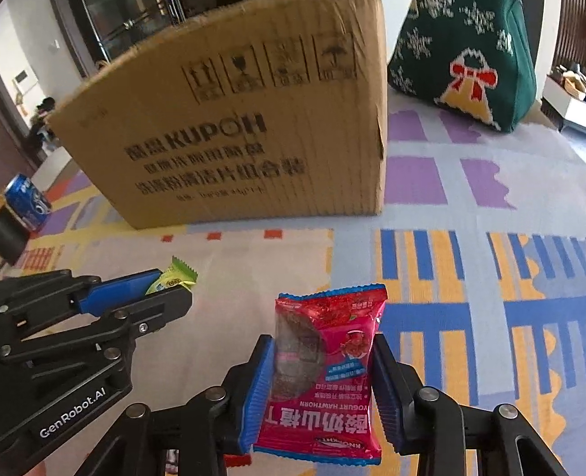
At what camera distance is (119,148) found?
157 mm

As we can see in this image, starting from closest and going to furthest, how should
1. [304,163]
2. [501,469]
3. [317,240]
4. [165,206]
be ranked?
[501,469]
[304,163]
[317,240]
[165,206]

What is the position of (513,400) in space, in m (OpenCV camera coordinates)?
(0.121, 0.087, 0.096)

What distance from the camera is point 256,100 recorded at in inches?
4.96

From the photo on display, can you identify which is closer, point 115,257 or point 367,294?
point 367,294

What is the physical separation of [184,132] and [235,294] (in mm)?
108

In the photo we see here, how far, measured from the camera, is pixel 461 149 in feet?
0.723

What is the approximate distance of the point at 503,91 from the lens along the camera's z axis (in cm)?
18.3

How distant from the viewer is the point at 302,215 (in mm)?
201

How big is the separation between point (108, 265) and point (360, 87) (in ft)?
0.857

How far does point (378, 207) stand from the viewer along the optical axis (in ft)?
0.608

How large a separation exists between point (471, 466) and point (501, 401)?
0.040 m

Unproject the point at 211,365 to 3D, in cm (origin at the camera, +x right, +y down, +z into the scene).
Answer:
(-5.2, 7.6, 15.3)

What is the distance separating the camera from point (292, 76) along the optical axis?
0.371ft

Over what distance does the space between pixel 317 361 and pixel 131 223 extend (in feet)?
0.737

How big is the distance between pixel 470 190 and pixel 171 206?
240 mm

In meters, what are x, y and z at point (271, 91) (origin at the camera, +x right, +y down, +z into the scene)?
(-0.012, -0.071, 0.121)

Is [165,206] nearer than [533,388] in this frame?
No

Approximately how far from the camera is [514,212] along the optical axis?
6.62 inches

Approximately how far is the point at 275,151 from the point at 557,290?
210 mm

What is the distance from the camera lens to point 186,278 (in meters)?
0.150

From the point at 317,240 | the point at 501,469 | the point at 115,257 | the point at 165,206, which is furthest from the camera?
the point at 115,257

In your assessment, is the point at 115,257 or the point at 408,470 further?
the point at 115,257
